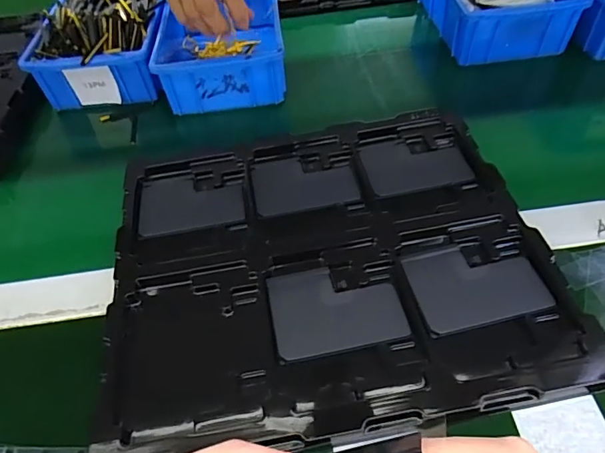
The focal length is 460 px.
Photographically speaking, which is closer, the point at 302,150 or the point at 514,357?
the point at 514,357

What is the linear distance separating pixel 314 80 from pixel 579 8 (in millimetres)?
290

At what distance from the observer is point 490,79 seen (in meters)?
0.566

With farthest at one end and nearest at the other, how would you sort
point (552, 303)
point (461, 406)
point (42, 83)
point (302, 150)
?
point (42, 83) > point (302, 150) > point (552, 303) > point (461, 406)

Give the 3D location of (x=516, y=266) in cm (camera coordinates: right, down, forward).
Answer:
(15.7, 3.0, 33.7)

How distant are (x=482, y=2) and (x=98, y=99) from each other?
1.487ft

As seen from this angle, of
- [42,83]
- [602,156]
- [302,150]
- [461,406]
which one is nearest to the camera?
[461,406]

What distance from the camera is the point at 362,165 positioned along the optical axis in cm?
42.2

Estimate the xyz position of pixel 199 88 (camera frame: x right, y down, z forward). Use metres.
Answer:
(-0.109, -0.146, 0.485)

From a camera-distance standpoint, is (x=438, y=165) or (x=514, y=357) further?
(x=438, y=165)

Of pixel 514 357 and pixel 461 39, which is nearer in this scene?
pixel 514 357

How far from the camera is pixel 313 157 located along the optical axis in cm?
43.7

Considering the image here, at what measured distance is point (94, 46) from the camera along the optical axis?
49.8cm

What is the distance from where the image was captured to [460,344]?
0.996 feet

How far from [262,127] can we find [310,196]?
0.139 meters

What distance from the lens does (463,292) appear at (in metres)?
0.328

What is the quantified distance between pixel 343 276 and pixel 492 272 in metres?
0.109

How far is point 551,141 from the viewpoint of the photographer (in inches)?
24.06

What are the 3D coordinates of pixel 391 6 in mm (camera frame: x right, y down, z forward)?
(128, -316, 658)

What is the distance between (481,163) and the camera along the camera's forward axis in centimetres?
41.2

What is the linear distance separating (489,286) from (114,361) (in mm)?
264

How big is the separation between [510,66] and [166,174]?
0.423 metres

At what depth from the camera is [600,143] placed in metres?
0.611
